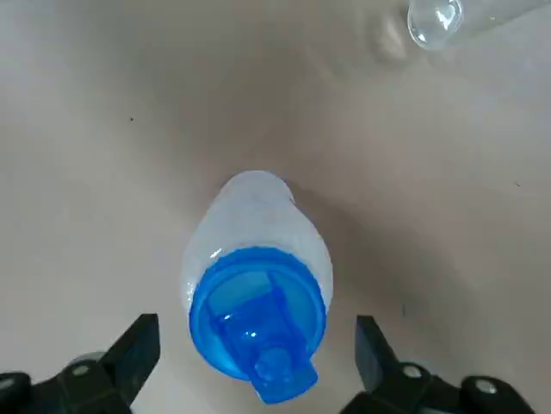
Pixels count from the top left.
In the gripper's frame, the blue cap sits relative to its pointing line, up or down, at 1.0cm up.
